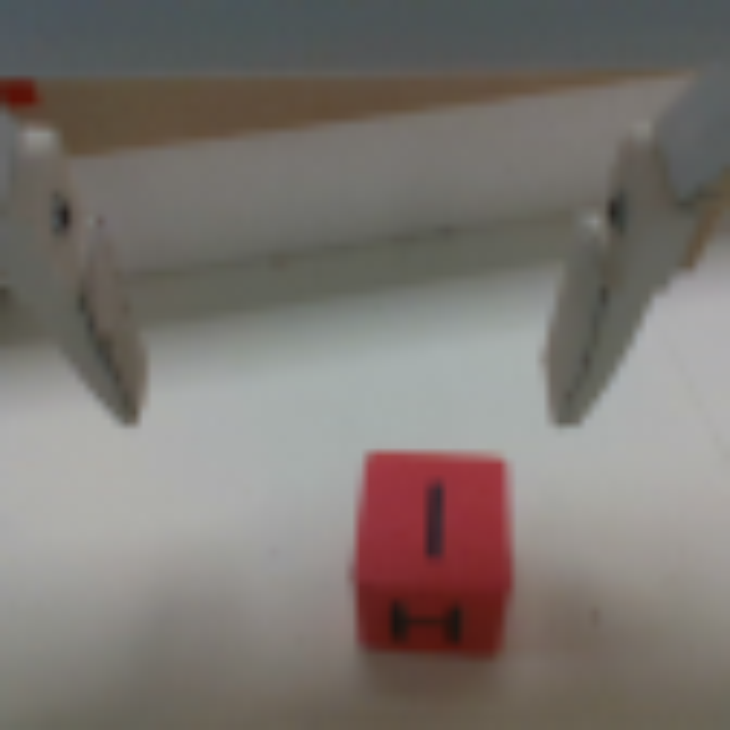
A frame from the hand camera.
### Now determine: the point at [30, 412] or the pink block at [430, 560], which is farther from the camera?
It would be the point at [30, 412].

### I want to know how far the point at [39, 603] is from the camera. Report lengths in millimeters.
About 237mm.

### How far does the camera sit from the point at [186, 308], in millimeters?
Roughly 301mm.

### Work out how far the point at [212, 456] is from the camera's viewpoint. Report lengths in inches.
It's roughly 10.4in from the lens.

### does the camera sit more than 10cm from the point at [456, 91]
yes

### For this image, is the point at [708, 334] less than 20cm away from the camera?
no

